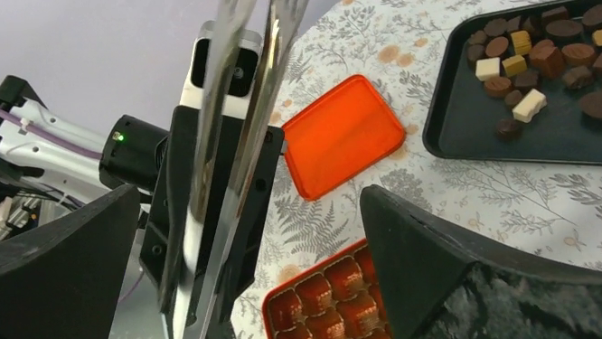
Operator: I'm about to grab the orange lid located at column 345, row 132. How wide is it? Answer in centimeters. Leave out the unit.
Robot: 18.9
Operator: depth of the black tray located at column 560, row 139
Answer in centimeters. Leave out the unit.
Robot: 43.6
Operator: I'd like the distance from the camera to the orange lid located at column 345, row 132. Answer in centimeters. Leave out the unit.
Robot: 64.2
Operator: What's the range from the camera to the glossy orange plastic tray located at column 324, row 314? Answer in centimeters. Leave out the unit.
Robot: 45.8
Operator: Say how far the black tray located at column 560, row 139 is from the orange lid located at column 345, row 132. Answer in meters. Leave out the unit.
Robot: 0.284
